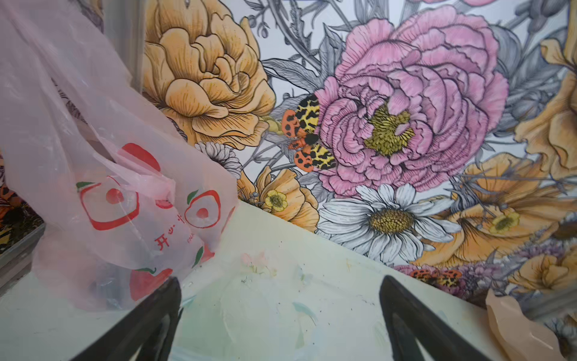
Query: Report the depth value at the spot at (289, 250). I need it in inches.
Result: around 18.5 inches
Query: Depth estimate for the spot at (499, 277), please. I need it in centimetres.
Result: around 58.1 centimetres
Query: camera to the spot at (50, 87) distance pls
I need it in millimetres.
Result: around 170 millimetres
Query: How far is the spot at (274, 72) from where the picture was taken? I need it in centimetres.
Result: around 36.2 centimetres
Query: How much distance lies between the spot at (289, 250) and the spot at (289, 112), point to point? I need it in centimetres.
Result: around 28.6 centimetres
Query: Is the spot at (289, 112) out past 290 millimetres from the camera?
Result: yes
